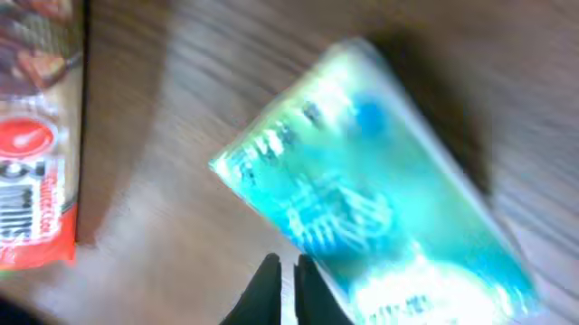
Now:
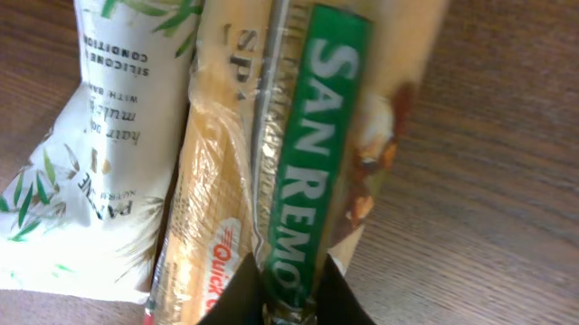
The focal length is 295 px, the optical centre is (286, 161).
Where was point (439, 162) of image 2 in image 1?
[168, 22]
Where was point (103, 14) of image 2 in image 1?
out of view
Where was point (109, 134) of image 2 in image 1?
out of view
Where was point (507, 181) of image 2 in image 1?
[236, 55]
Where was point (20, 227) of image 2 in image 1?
out of view
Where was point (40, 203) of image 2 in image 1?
out of view
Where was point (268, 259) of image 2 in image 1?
out of view
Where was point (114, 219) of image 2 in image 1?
out of view
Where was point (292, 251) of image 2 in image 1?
out of view
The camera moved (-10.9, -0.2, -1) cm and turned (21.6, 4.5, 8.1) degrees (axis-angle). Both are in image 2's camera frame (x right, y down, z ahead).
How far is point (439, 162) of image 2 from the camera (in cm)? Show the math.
Same point in image 1: (168, 22)
Lens distortion: small
Corrected for the turn = (168, 22) rotated by (-21.6, -4.5, -8.1) degrees = (142, 158)
Parallax in x = 142 − 439 = -297 px
Pixels from centre = 142 − 286 = -144 px
Depth = (focal length × move right − pixels from centre × move ahead) / parallax = (295 × (-10.9) − (-144) × (-1)) / (-297) = (-3215.5 − 144) / (-297) = -3359.5 / (-297) = 11.3 cm
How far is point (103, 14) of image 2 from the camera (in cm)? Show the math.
Same point in image 1: out of view, so can't triangulate
Depth ≈ 8.0 cm
